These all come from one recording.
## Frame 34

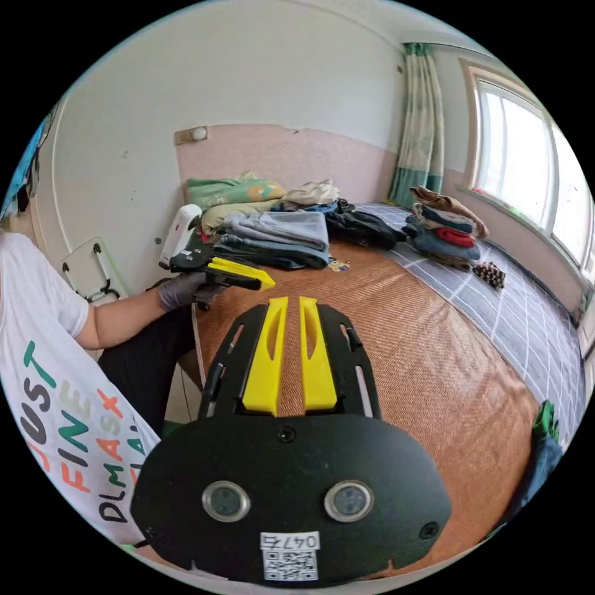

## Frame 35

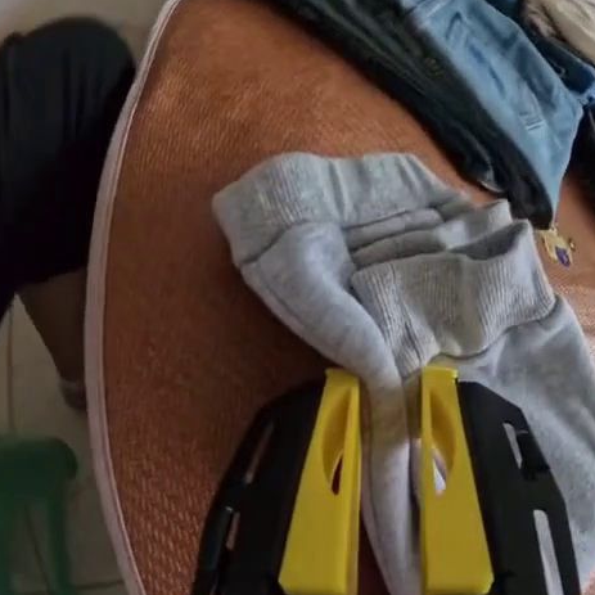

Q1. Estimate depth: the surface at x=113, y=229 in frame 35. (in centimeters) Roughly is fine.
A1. 26cm

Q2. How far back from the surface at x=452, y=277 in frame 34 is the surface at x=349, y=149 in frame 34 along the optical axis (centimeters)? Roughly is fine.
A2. 71cm

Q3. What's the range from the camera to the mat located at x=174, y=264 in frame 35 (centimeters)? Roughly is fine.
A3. 26cm

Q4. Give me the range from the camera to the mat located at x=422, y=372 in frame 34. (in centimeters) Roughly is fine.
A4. 37cm

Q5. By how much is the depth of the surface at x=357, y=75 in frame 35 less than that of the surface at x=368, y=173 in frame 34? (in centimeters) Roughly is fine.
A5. 129cm

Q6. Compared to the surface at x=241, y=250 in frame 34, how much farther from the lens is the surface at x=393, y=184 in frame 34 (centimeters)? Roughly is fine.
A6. 127cm

